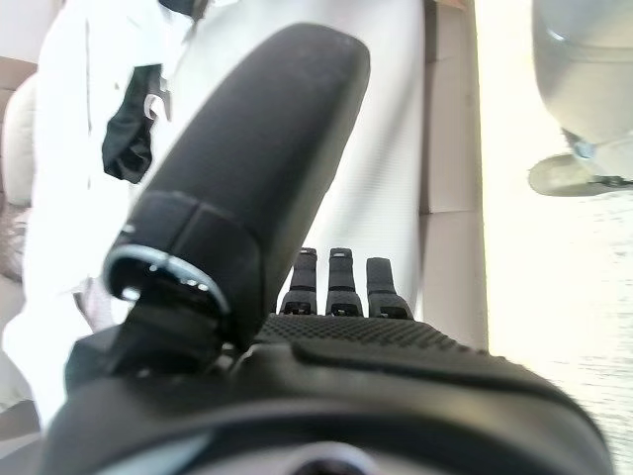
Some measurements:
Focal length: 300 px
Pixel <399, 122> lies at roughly 44 centimetres from the camera.
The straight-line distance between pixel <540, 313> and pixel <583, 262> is 11 centimetres.
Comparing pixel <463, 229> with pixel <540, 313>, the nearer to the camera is pixel <463, 229>.
